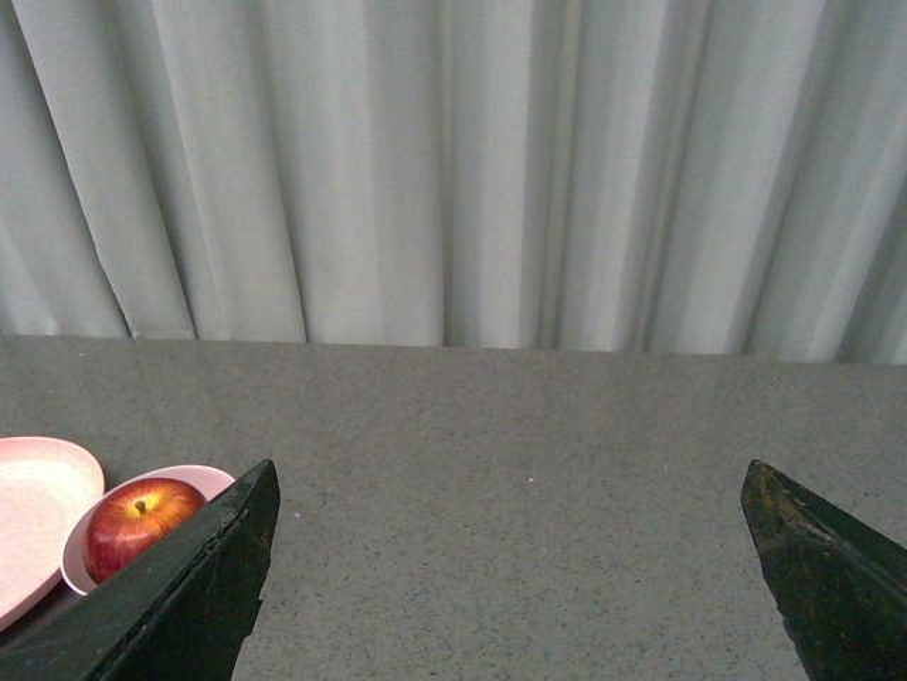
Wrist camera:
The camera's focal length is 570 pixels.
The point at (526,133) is 25.9 centimetres above the table.
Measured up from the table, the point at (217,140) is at 25.5 centimetres.
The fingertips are 28.9 centimetres off the table.
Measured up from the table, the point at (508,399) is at 0.0 centimetres.
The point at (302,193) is 19.2 centimetres above the table.
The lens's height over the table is 35.8 centimetres.
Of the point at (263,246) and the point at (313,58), the point at (313,58) is higher.
